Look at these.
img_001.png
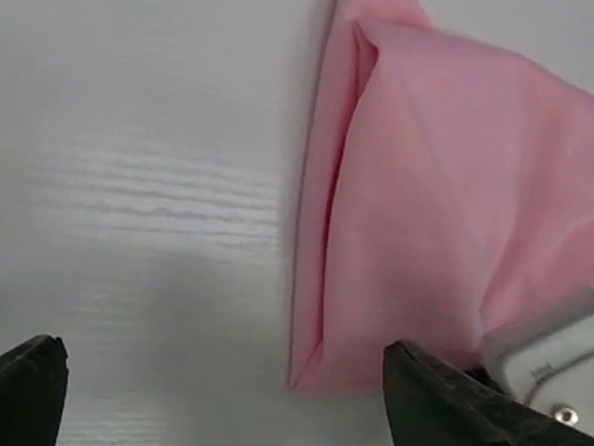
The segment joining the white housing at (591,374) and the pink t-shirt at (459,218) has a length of 14.5 centimetres.
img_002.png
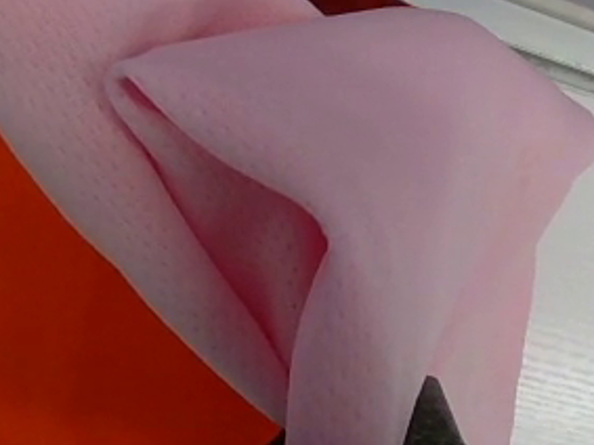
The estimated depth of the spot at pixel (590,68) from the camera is 37.6 centimetres.
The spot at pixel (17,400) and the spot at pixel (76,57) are 18.2 centimetres apart.
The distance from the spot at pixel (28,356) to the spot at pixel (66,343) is 1.2 centimetres.
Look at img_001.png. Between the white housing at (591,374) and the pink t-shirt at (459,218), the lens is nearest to the white housing.
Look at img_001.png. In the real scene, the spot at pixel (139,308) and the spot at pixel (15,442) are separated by 14.3 centimetres, point to point.
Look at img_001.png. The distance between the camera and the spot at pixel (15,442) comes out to 11.0 centimetres.
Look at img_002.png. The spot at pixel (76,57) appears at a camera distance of 12.5 centimetres.
